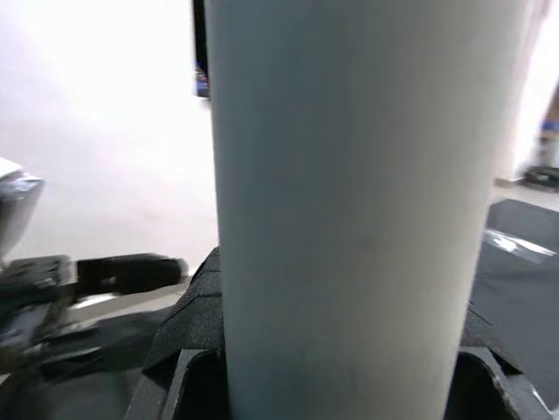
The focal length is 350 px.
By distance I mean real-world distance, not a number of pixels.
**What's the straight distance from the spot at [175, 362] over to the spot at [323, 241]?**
About 3.4 centimetres

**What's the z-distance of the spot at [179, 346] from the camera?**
About 6.1 centimetres

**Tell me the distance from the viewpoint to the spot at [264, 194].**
About 5.1 centimetres

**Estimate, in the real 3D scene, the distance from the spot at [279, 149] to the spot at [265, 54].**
About 1.2 centimetres

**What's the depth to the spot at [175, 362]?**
About 6.0 centimetres

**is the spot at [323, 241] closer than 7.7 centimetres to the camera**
Yes

